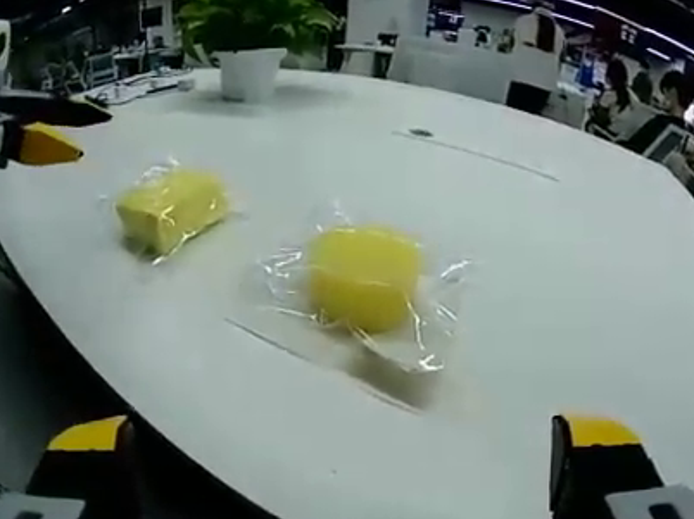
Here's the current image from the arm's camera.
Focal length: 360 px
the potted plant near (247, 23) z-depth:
641 mm
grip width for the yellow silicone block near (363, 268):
68 mm
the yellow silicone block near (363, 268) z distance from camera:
229 mm
